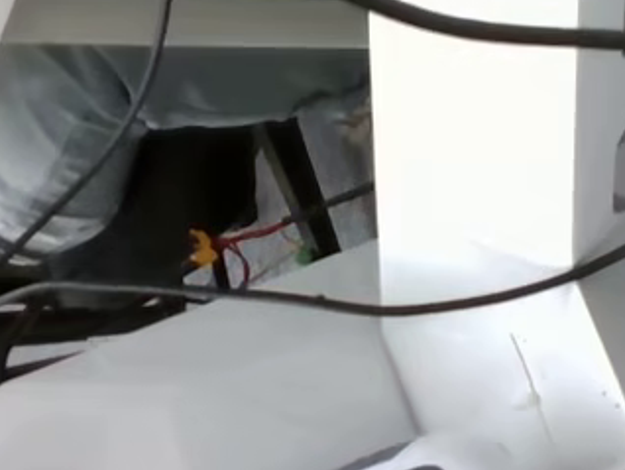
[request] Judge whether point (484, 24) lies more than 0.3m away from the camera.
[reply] Yes.
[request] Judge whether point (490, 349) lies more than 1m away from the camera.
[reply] No.
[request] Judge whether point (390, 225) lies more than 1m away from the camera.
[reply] No.
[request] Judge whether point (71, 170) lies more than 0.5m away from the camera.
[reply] Yes.
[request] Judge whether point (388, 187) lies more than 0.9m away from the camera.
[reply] No.
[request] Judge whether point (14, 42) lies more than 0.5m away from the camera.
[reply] Yes.
